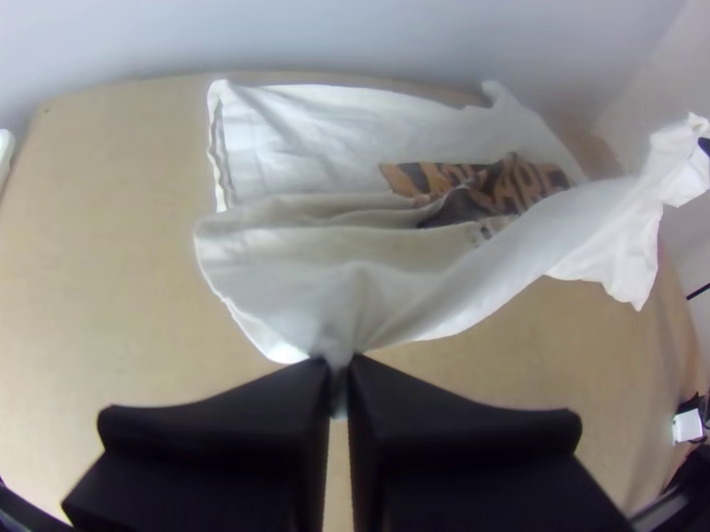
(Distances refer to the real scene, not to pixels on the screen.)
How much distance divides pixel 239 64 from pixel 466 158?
18.38 inches

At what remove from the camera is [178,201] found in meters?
0.281

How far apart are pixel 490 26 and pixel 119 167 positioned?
2.437 ft

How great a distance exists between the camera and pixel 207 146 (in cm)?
31.9

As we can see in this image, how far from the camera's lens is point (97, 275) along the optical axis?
228 mm

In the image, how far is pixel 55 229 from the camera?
0.230m

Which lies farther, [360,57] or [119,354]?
[360,57]

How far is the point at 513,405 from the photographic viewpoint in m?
0.280

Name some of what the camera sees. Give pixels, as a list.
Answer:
- t-shirt (352, 285)

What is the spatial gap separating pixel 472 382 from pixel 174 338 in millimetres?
253

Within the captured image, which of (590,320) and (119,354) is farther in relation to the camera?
(590,320)

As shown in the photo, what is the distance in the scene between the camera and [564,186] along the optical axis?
0.443 metres

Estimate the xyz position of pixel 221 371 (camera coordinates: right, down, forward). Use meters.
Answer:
(-0.098, 0.078, 0.228)

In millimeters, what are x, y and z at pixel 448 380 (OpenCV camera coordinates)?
(81, 98, 274)

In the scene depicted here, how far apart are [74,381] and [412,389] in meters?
0.264

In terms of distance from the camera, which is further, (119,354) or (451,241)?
(451,241)

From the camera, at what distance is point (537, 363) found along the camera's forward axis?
1.015 ft

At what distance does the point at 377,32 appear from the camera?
556 mm
